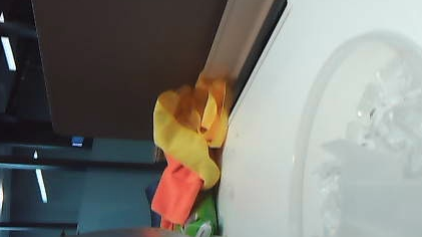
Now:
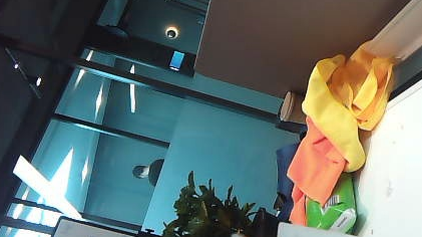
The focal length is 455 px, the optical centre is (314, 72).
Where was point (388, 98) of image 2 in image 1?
[228, 114]
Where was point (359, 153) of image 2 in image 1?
[212, 169]
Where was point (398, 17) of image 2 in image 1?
[215, 41]
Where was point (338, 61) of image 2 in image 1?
[181, 91]
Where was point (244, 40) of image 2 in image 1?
[92, 91]
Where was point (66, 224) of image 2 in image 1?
out of view
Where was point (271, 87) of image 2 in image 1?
[138, 132]
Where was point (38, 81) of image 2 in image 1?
out of view
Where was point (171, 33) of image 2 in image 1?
hidden
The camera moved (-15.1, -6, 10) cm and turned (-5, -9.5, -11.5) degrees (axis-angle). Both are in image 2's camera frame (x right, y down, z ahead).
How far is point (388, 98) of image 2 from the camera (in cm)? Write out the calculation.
Same point in image 1: (228, 114)
Lens distortion: small
With the camera's turn undone = (228, 114) rotated by (5, 9.5, 11.5) degrees = (302, 64)
Disparity in x = 302 − 388 = -86 px
Pixels from centre = 302 − 314 = -12 px
Depth = (focal length × move right − pixels from centre × move ahead) ÷ disparity = (455 × (-15.1) − (-12) × 10) ÷ (-86) = (-6870.5 − (-120)) ÷ (-86) = -6750.5 ÷ (-86) = 78.5 cm
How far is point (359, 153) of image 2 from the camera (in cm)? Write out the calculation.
Same point in image 1: (212, 169)
Lens distortion: small
With the camera's turn undone = (212, 169) rotated by (5, 9.5, 11.5) degrees = (277, 112)
Disparity in x = 277 − 359 = -82 px
Pixels from centre = 277 − 314 = -37 px
Depth = (focal length × move right − pixels from centre × move ahead) ÷ disparity = (455 × (-15.1) − (-37) × 10) ÷ (-82) = (-6870.5 − (-370)) ÷ (-82) = -6500.5 ÷ (-82) = 79.3 cm
